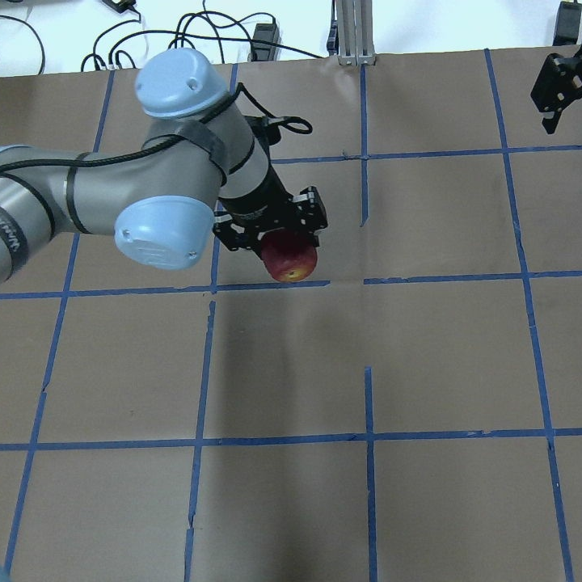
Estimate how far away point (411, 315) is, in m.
0.859
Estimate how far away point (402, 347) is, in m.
0.835
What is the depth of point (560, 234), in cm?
90.0
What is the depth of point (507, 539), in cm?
72.1
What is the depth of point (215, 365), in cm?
84.0
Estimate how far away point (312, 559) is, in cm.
72.4
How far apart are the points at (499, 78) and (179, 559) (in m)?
0.948
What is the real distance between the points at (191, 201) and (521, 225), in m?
0.590
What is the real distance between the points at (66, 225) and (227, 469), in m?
0.419
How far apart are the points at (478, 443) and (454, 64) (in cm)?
69.7
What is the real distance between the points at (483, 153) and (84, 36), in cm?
93.7
